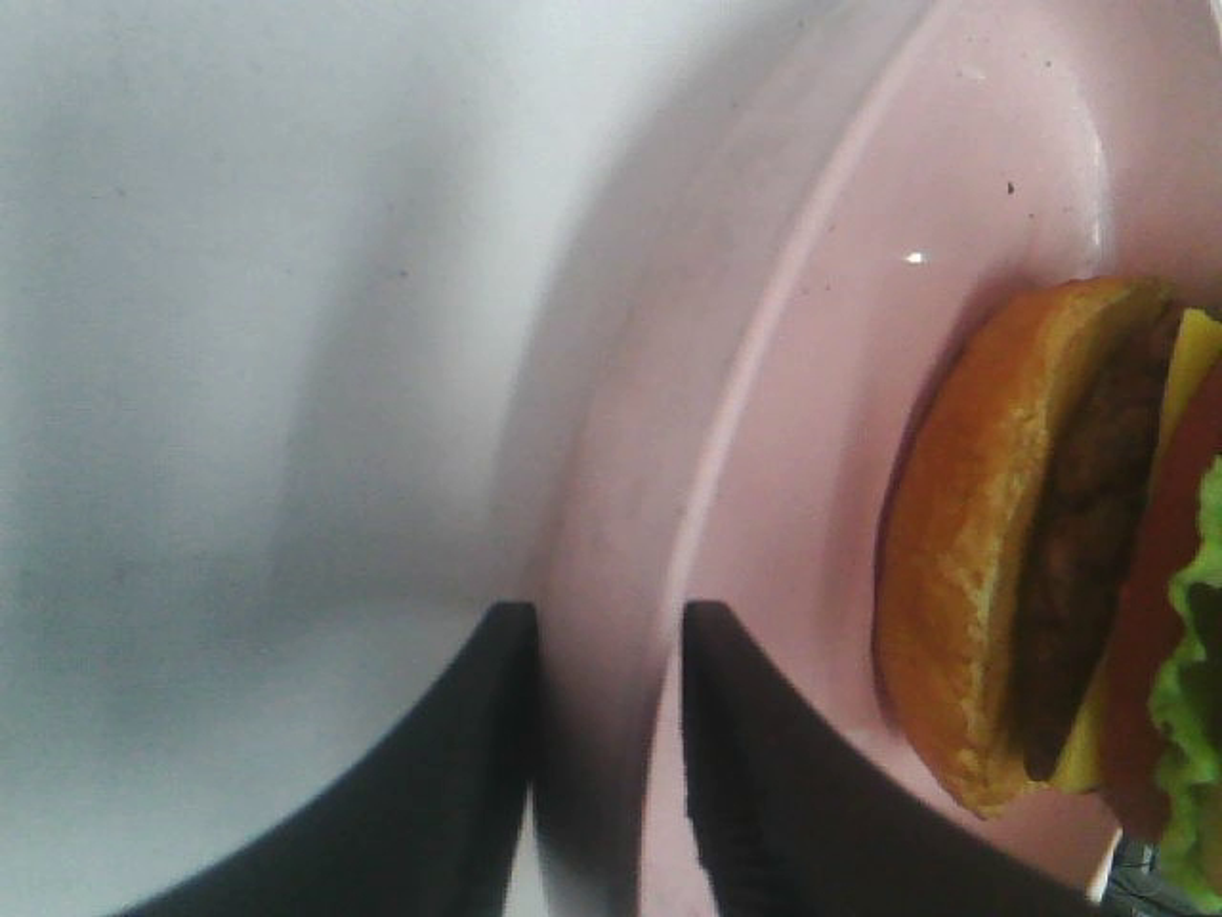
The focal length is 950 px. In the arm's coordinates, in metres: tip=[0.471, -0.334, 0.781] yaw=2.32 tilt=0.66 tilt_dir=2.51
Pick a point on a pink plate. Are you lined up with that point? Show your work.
Pink plate: at (802, 383)
Where the gripper would land if lowered straight down: (498, 598)
Gap right in the image ≈ 0.044 m
Gap up in the image ≈ 0.030 m
Image right, in the arm's axes = (cos(yaw), sin(yaw)) = (cos(2.32), sin(2.32)) = (-0.681, 0.732)
Image up, in the arm's axes = (-sin(yaw), cos(yaw)) = (-0.732, -0.681)
Move = gap right · image right + gap up · image up = 0.044 · (-0.681, 0.732) + 0.030 · (-0.732, -0.681) = (-0.052, 0.012) m
New position = tip + move = (0.471, -0.334) + (-0.052, 0.012) = (0.419, -0.322) m
Length of the move = √((-0.052)² + 0.012²) = 0.053 m
Lined up (within 0.02 m)? 0.053 ≥ 0.02, so no
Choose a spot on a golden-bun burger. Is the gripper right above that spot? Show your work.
Golden-bun burger: at (1070, 554)
Where the gripper would land if lowered straight down: (498, 598)
Gap right in the image ≈ 0.070 m
Gap up in the image ≈ 0.006 m
Image right, in the arm's axes = (cos(yaw), sin(yaw)) = (cos(2.32), sin(2.32)) = (-0.681, 0.732)
Image up, in the arm's axes = (-sin(yaw), cos(yaw)) = (-0.732, -0.681)
Move = gap right · image right + gap up · image up = 0.070 · (-0.681, 0.732) + 0.006 · (-0.732, -0.681) = (-0.052, 0.047) m
New position = tip + move = (0.471, -0.334) + (-0.052, 0.047) = (0.419, -0.287) m
Length of the move = √((-0.052)² + 0.047²) = 0.070 m
Lined up (within 0.02 m)? 0.070 ≥ 0.02, so no
